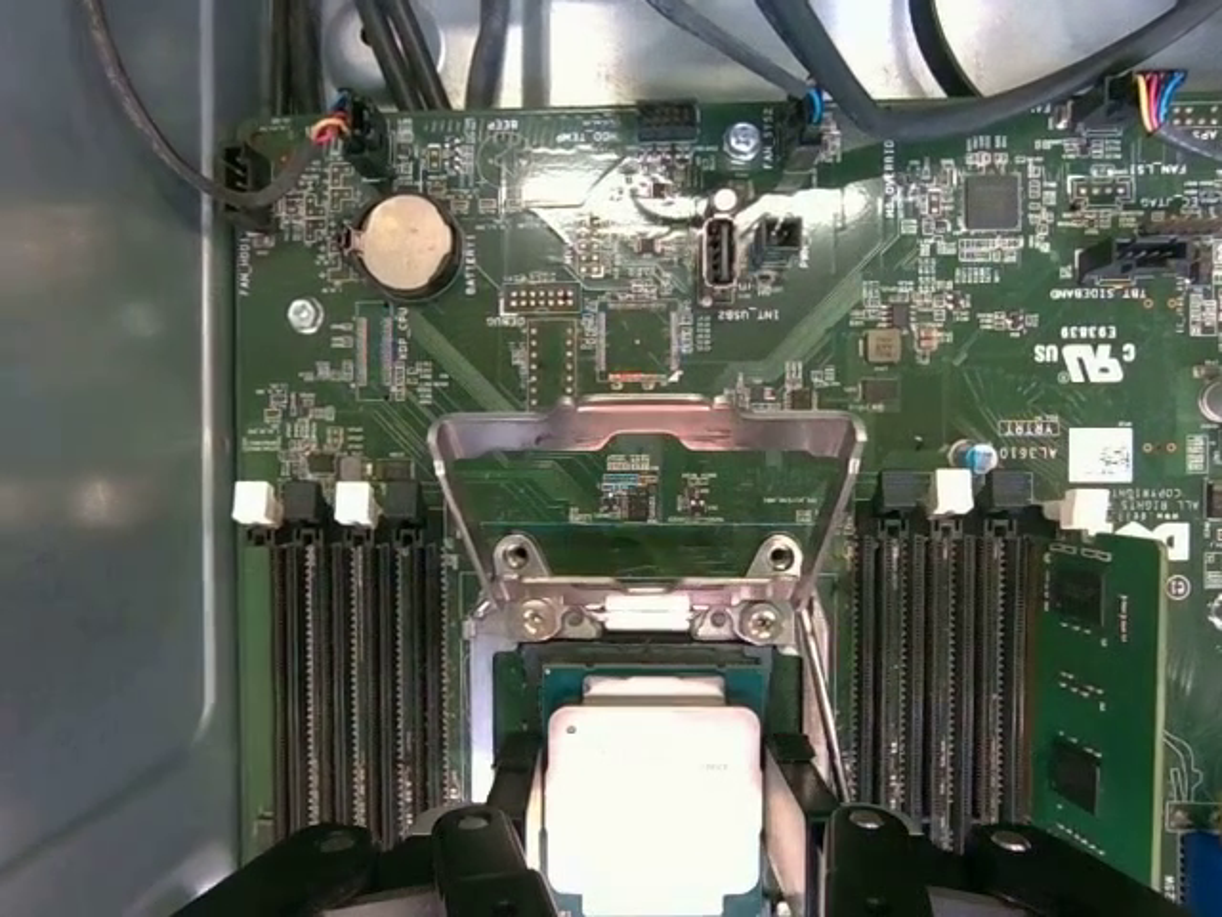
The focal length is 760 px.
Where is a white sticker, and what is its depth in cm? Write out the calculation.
Pixel: (1100, 449)
Edges: (1070, 455), (1133, 455)
Apparent size = 1133 - 1070 = 63 px
Physical size ≈ 1.3 cm
Distance = focal length * physical size / apparent size = 760 * 1.3 / 63 = 15.7 cm
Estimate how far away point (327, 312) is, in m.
0.164
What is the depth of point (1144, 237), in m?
0.144
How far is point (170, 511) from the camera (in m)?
0.148
